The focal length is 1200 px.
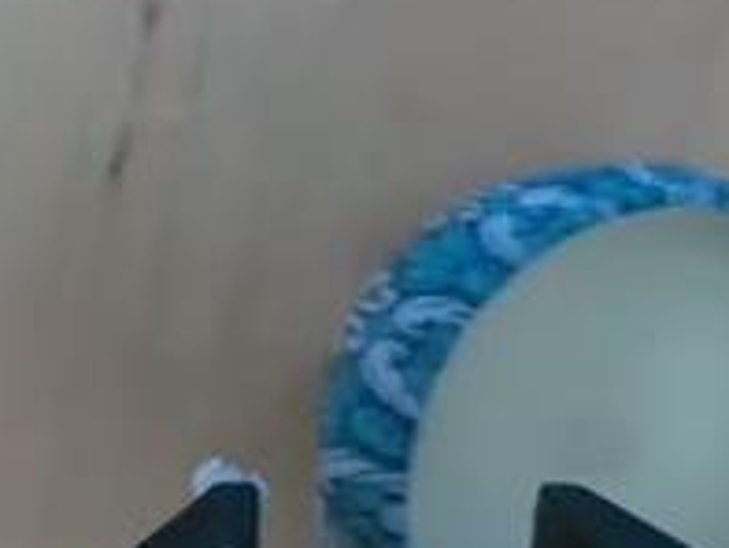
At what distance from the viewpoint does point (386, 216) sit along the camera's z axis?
0.460ft

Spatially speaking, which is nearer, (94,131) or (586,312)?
(586,312)

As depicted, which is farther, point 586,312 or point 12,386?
point 12,386

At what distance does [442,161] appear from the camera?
142 mm

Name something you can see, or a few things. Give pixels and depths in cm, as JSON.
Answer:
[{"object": "blue-patterned candle holder", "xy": [642, 464], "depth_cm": 11.5}]

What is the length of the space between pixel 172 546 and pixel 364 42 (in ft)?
0.230

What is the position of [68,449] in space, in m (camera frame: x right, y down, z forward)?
(-0.034, 0.020, 0.132)

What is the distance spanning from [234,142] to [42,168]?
22 millimetres

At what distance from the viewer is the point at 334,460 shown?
0.115 metres

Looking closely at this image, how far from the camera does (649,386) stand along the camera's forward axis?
0.371 feet

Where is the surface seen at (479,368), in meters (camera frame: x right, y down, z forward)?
(0.010, 0.009, 0.108)

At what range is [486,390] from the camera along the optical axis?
0.356ft

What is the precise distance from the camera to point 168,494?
0.445 ft

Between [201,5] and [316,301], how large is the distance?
0.036 m

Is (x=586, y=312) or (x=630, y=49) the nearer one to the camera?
(x=586, y=312)

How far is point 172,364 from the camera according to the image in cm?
13.5

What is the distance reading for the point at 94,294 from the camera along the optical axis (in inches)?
5.19
